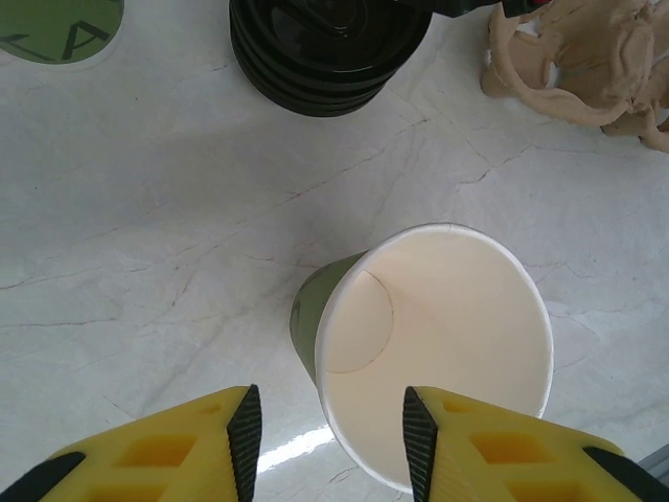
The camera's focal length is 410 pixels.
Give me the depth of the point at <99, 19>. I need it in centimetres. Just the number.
17

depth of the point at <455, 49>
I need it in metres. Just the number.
0.27

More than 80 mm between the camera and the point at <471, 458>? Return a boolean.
False

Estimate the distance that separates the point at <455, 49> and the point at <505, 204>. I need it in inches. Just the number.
4

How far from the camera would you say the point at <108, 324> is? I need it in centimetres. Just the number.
20

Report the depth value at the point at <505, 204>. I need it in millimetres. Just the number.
274

